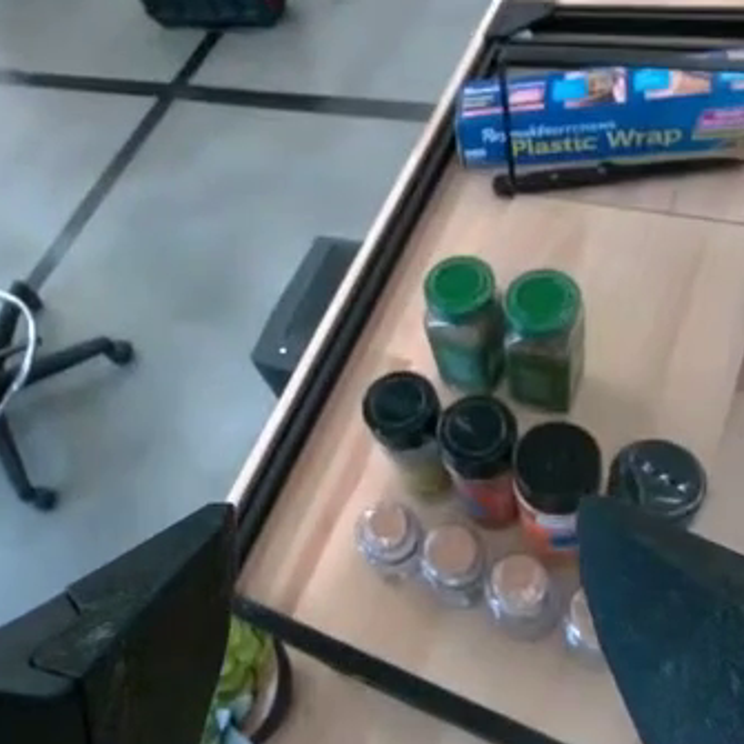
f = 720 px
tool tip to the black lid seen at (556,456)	0.28 m
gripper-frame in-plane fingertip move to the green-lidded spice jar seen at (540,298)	Right 0.11 m, down 0.03 m
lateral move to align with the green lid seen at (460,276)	Right 0.07 m
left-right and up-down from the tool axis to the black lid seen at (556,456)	Right 0.10 m, down 0.09 m
